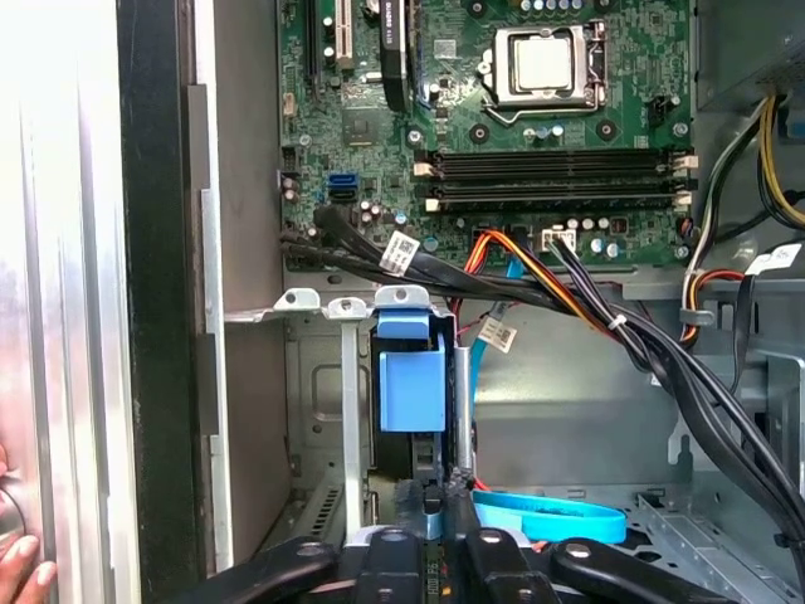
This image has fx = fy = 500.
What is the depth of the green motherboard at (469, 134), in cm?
29.7
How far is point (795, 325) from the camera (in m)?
0.212
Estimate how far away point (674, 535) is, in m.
0.259
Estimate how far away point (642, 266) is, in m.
0.305
